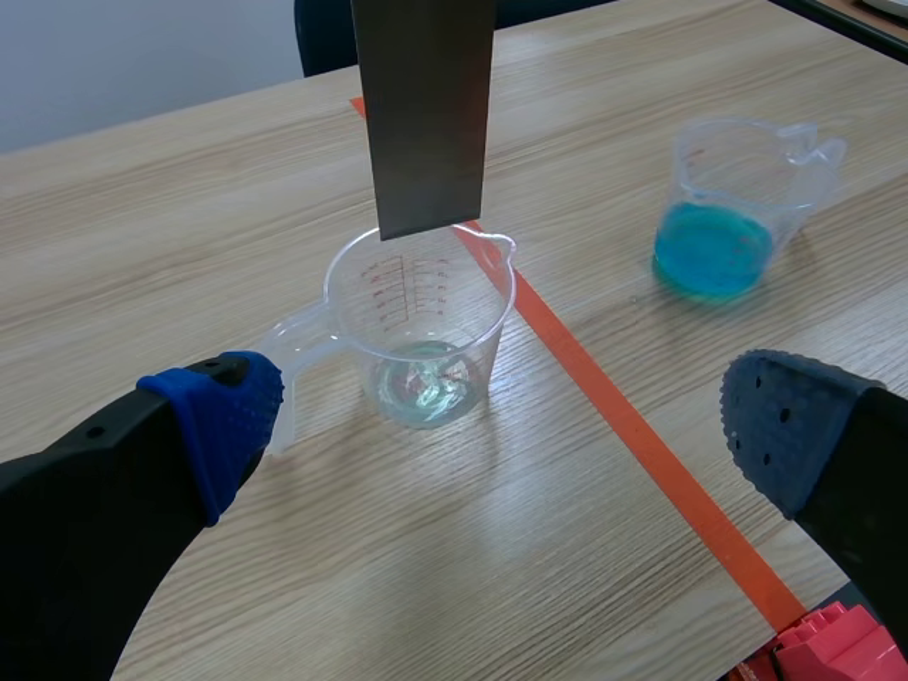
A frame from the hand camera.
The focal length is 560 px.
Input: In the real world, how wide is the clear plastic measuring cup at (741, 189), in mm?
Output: Best guess: 78 millimeters.
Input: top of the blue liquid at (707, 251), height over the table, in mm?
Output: It reaches 66 millimeters.
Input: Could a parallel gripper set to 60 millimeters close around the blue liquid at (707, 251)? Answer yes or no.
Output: no
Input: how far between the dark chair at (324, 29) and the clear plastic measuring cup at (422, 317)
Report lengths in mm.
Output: Looks like 418 millimeters.
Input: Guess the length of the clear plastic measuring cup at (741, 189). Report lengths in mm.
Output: close to 115 millimeters
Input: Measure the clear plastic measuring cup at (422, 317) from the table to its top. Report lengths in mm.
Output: It's 87 millimeters tall.
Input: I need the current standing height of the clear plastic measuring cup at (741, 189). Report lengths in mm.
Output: Its top is 86 millimeters up.
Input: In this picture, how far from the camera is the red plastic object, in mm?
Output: 217 millimeters from the camera.
